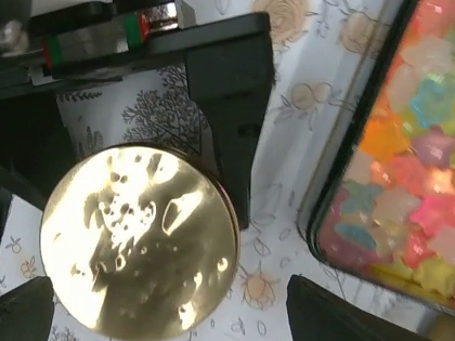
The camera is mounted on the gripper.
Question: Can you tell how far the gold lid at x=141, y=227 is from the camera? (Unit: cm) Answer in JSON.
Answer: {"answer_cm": 17.2}

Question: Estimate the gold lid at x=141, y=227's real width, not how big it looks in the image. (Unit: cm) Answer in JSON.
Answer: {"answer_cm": 8.2}

